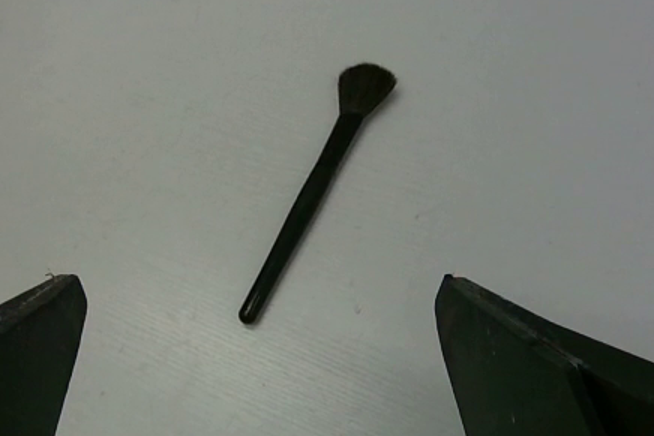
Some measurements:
Of the black brush handle seen at column 315, row 186 and the small brush seen at column 366, row 84, the one the claw is nearest to is the black brush handle.
